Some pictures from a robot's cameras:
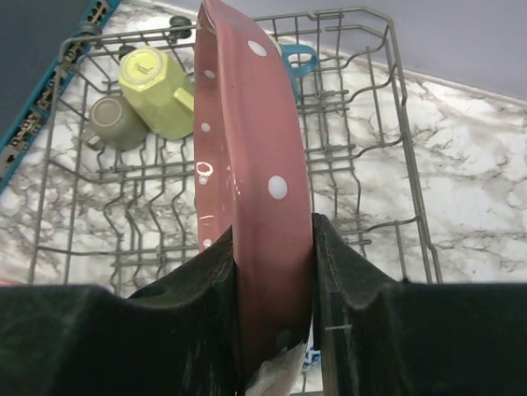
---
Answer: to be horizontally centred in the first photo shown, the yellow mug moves right.
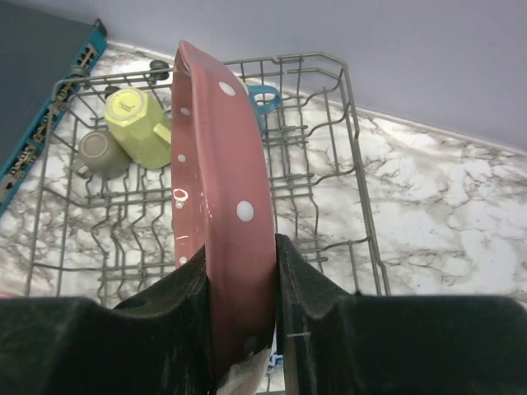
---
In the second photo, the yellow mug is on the left.
